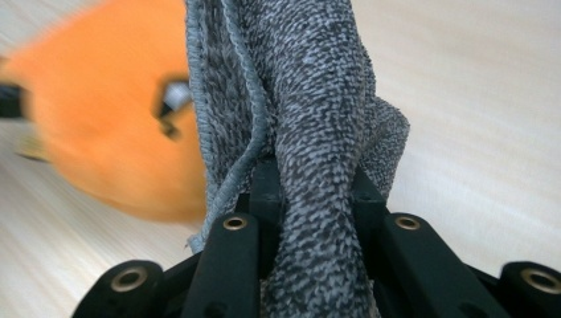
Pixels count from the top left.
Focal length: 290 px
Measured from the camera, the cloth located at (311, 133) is 7.9 centimetres away.
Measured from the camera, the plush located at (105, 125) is 14.4 centimetres away.
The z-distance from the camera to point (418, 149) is 20.5 centimetres.
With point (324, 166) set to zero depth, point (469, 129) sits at 13.2 centimetres.
